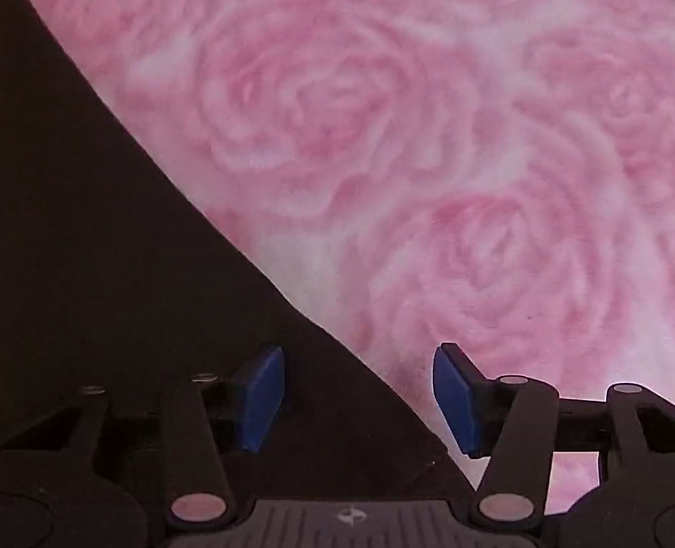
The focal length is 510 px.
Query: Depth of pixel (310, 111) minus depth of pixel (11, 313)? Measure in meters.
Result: ~0.06 meters
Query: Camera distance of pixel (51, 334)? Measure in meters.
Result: ~0.15 meters
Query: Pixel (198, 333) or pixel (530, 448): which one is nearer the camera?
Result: pixel (530, 448)
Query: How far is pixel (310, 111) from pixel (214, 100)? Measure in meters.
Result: ~0.04 meters
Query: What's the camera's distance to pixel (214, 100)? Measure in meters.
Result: ~0.21 meters
